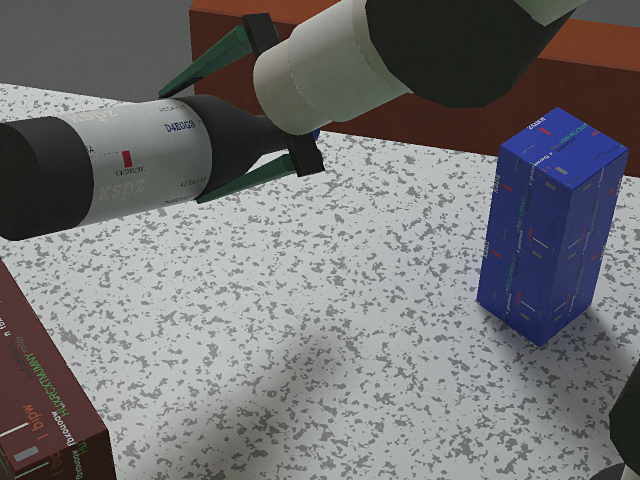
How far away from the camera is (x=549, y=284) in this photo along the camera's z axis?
1002 mm

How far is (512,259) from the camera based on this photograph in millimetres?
1022

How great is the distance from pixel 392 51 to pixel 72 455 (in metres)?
0.289

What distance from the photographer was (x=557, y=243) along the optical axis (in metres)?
0.970

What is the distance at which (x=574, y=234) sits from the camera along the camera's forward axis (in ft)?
3.201

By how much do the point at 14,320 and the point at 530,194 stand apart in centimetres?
44.1

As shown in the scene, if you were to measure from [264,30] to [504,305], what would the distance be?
35.1cm

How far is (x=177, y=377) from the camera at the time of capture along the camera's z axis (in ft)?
3.364

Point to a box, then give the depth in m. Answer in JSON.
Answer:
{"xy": [549, 224], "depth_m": 0.966}

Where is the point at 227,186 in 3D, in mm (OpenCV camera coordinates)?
(-64, -37, 873)

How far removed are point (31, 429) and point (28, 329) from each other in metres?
0.067

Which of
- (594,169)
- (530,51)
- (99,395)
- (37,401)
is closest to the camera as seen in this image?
(37,401)

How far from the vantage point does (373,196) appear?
1184 millimetres

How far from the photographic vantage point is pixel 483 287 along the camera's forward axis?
107.0cm

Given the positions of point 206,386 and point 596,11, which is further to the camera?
point 596,11

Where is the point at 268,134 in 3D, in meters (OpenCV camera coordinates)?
(-0.040, -0.081, 0.969)

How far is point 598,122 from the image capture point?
85.39 inches

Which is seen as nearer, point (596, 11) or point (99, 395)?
point (99, 395)
